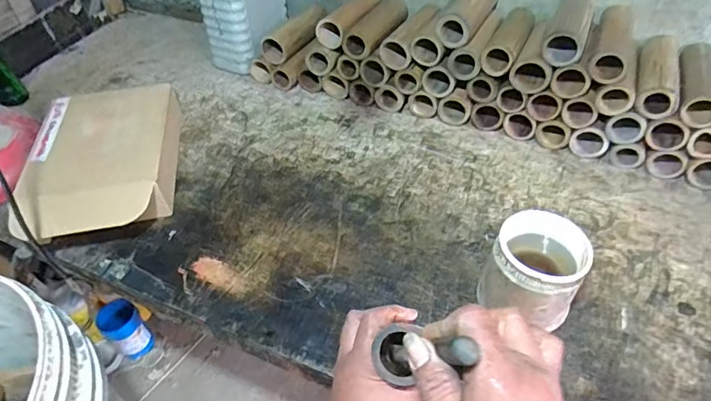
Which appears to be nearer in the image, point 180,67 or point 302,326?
point 302,326

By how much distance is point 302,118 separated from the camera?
89.9cm

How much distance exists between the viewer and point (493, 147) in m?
0.824

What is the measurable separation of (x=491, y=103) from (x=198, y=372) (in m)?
0.887

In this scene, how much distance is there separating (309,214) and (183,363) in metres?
0.657

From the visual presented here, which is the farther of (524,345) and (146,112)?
(146,112)

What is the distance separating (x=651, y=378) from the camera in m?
0.528

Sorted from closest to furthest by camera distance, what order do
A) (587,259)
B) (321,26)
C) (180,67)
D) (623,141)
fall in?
1. (587,259)
2. (623,141)
3. (321,26)
4. (180,67)

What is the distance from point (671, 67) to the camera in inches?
27.70

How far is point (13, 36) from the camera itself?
101.8cm

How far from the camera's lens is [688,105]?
686 millimetres

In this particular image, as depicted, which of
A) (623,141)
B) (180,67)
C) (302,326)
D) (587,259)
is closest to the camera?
(587,259)

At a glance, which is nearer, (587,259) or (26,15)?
(587,259)

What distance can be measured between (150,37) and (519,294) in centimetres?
102.7

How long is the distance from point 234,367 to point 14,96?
0.744m

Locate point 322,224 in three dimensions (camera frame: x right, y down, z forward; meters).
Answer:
(-0.049, 0.036, 0.713)

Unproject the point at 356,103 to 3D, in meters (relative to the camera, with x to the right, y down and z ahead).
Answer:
(0.002, -0.186, 0.922)

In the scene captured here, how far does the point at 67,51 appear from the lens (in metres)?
1.104

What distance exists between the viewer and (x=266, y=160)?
0.821 metres

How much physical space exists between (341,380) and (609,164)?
60.9 centimetres

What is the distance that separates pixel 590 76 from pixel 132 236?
2.373ft

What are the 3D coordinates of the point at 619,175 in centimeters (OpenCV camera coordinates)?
(42.5, -4.0, 77.3)

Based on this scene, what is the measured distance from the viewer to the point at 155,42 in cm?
111.6
